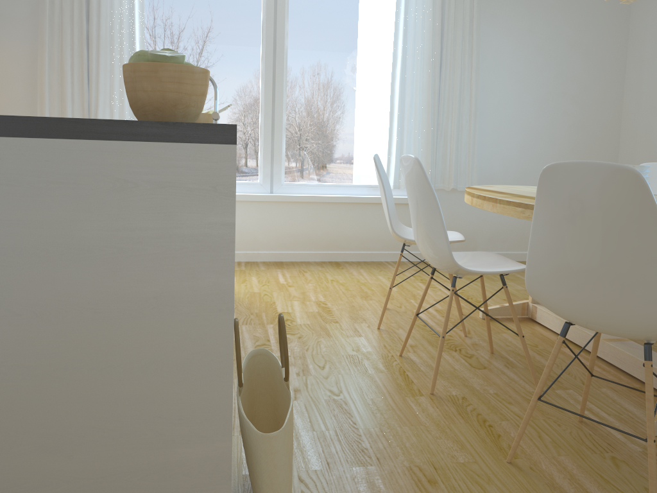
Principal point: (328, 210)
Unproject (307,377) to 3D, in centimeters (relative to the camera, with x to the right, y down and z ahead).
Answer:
(-8, 67, 228)

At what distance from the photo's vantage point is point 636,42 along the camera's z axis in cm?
485

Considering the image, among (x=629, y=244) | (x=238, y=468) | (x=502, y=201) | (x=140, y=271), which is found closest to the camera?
(x=140, y=271)

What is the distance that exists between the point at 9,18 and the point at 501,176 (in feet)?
13.2

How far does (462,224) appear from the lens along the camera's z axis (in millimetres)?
4869

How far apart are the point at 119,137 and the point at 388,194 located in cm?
224

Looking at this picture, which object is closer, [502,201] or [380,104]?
[502,201]

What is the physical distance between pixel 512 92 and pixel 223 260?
13.9ft

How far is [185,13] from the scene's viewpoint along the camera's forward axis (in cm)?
439

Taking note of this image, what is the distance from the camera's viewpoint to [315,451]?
5.63 feet

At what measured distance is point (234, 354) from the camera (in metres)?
2.51

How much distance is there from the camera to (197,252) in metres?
1.12

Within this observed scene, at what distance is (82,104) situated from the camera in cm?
418

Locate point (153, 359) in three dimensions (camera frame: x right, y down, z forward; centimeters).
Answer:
(-35, 30, 113)

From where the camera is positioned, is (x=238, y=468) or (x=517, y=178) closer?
(x=238, y=468)

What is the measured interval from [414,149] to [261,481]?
12.0 ft

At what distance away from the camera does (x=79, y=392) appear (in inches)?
43.9

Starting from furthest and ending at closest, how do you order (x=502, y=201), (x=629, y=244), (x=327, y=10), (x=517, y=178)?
(x=517, y=178), (x=327, y=10), (x=502, y=201), (x=629, y=244)

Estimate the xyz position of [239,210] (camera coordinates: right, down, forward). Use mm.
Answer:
(-710, -3, 4535)

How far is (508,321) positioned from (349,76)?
7.97 feet

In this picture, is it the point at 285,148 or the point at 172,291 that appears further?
the point at 285,148

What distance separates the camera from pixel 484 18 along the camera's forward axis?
4.70 meters

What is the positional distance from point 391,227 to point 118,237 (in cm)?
191
